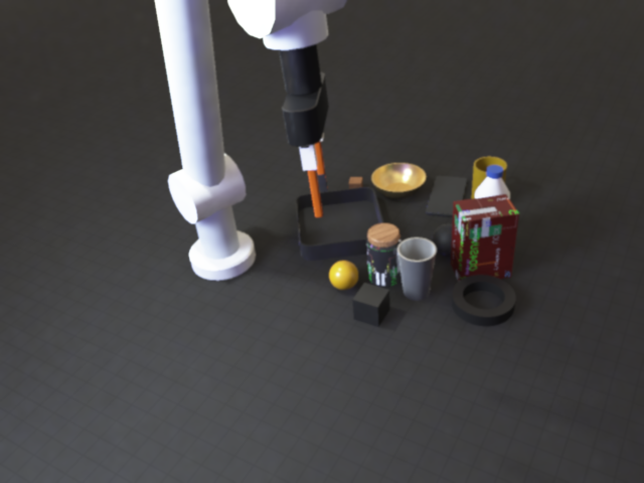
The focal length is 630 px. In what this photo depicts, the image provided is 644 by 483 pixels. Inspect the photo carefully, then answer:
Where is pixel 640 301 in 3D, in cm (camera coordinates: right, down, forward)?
(58.4, 11.0, 116.2)

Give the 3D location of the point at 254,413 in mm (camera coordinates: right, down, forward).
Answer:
(-111, 281, 1037)

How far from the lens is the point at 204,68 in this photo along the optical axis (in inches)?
40.66

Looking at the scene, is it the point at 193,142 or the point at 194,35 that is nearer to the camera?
the point at 194,35

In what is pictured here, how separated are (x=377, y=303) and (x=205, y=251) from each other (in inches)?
15.34

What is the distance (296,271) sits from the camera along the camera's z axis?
1.314 meters

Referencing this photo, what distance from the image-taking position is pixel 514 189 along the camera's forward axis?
4.861 feet

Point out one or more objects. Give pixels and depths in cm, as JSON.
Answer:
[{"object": "ball", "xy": [343, 275], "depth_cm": 121.9}, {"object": "cup", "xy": [417, 270], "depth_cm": 115.7}, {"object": "cube", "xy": [371, 304], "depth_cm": 114.3}, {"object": "jar", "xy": [383, 255], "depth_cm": 119.5}]

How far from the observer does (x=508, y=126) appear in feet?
5.655

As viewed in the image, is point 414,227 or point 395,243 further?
point 414,227

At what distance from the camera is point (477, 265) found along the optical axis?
121.1 centimetres

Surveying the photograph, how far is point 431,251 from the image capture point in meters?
1.187

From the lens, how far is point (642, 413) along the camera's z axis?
38.36 inches

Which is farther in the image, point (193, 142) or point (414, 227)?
point (414, 227)

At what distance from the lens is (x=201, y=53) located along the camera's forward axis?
1013mm

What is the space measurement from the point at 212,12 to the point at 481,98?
4.609 feet

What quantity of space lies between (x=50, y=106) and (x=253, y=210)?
1014 millimetres

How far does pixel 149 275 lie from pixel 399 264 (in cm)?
53.8
